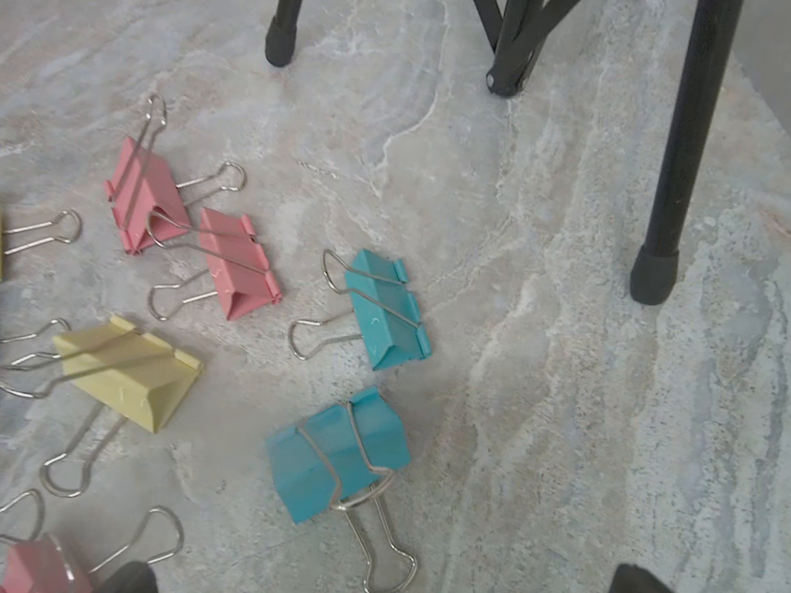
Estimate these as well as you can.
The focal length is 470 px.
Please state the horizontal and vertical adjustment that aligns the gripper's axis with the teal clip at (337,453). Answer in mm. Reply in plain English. Shift 17 mm to the left and 32 mm down.
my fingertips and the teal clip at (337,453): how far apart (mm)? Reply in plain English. Close to 81 mm.
